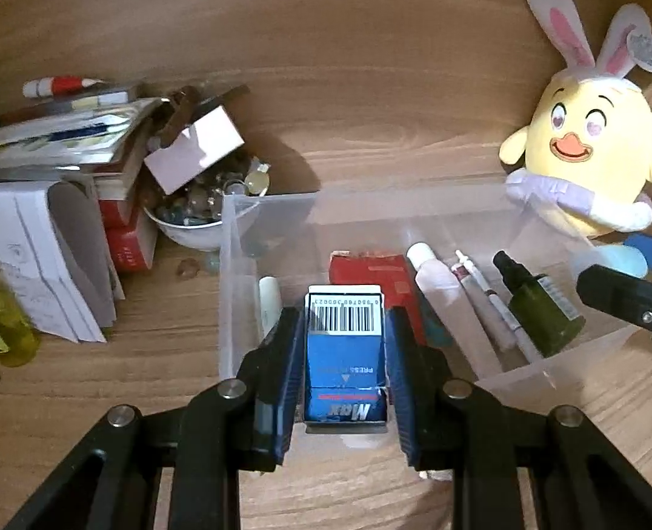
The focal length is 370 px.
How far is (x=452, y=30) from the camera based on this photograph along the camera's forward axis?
28.9 cm

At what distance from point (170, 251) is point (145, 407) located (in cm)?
14.4

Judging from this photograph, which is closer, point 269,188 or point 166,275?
point 166,275

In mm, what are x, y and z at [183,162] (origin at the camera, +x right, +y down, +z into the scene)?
(-105, -73, 252)

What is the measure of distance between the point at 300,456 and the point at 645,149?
15.30 inches

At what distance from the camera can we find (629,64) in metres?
0.25

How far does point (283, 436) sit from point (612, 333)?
0.651 ft

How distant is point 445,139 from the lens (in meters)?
0.38

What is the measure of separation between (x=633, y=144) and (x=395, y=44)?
0.25 m

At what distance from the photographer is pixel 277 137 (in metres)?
0.34

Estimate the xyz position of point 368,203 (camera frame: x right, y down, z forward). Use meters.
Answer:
(0.030, -0.044, 0.262)

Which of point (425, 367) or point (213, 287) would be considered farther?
point (213, 287)

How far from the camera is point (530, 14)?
280 mm

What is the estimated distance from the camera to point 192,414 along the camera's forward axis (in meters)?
0.07

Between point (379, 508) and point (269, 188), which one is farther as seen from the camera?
point (269, 188)

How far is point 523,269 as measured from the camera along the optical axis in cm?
26.3

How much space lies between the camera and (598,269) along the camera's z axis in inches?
4.99

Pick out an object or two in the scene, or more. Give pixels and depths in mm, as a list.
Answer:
- small blue box (345, 355): 122 mm
- dark green bottle (537, 312): 238 mm
